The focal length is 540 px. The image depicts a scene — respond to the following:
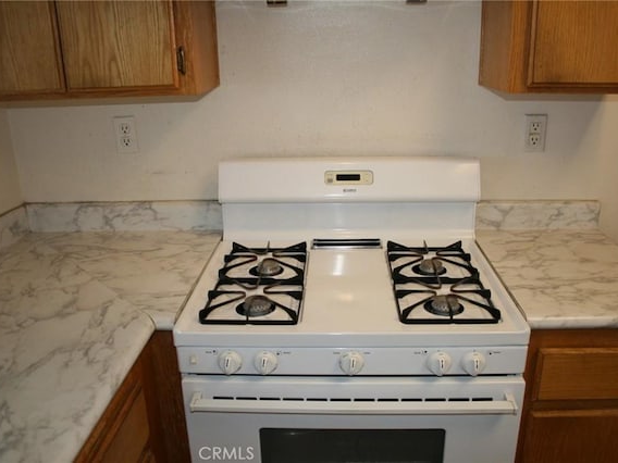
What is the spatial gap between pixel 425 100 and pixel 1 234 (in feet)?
4.64

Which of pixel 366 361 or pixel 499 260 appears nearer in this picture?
pixel 366 361

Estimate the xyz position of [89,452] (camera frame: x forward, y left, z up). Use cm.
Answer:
(94, 38, -38)

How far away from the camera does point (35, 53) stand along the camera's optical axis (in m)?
1.38

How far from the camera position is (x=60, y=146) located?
182 cm

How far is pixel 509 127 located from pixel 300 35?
733 mm

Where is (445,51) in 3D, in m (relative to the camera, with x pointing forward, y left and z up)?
(1.67, -0.42, 0.56)

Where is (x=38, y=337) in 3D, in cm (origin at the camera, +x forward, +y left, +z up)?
(117, 58, -23)

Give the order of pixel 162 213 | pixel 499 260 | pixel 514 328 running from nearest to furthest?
pixel 514 328 → pixel 499 260 → pixel 162 213

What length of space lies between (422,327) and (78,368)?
2.41 feet

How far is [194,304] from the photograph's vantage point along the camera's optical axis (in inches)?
53.3

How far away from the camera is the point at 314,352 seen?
124cm

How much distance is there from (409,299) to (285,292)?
0.32 metres

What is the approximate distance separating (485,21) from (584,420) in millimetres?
1141

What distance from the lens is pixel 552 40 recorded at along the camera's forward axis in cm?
134

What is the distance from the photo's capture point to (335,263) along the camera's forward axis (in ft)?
5.19

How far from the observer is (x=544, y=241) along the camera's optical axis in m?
1.70

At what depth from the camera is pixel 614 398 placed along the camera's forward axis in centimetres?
132

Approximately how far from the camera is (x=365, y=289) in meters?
1.42

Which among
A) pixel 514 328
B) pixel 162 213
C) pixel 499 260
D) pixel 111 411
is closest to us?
pixel 111 411

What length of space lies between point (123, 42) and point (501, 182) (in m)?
1.23

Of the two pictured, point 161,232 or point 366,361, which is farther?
point 161,232
